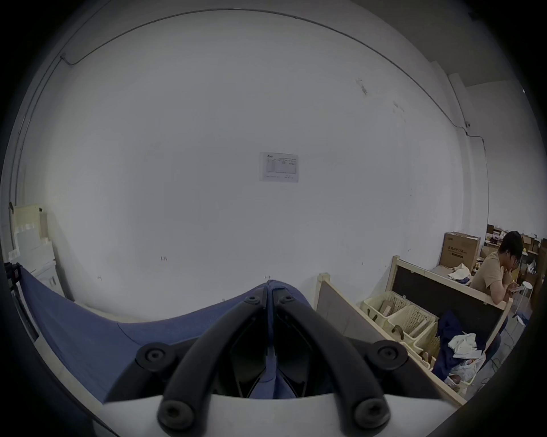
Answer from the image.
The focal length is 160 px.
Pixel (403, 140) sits 109.4 cm from the camera.
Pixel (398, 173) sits 109.4 cm from the camera.
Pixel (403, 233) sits 118.9 cm from the camera.
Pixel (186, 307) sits 82.3 cm from the camera.
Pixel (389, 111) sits 102.5 cm from the camera.
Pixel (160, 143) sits 69.5 cm from the camera.
